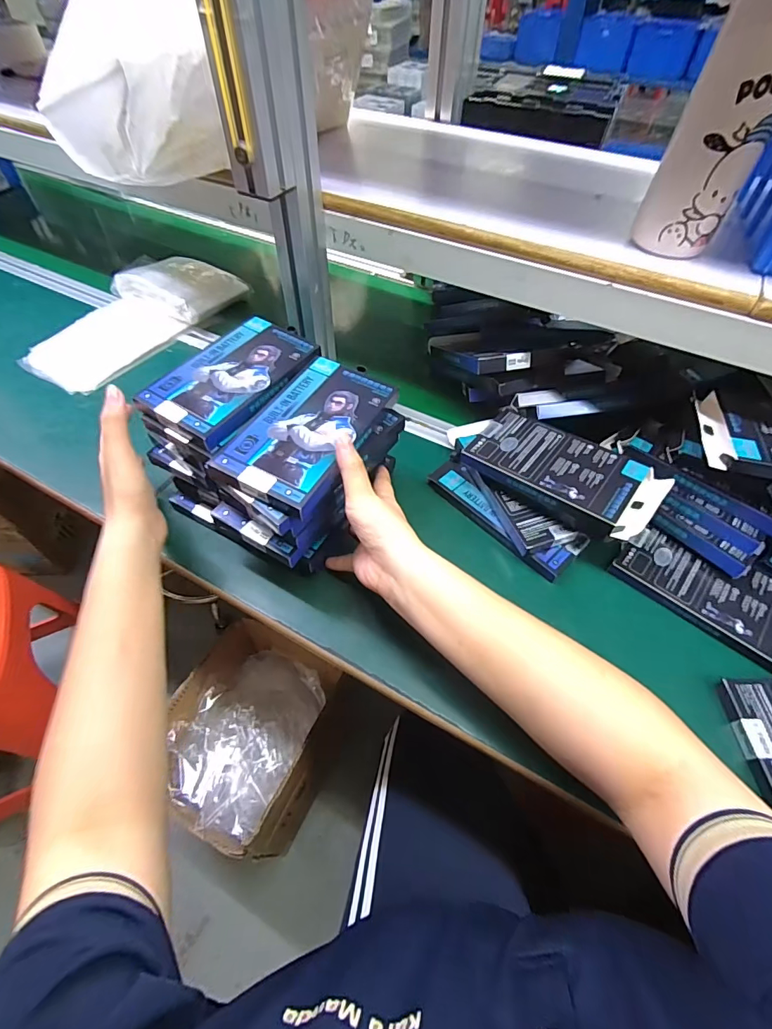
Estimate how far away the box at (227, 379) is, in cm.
44.5
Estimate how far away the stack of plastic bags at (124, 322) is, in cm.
69.6
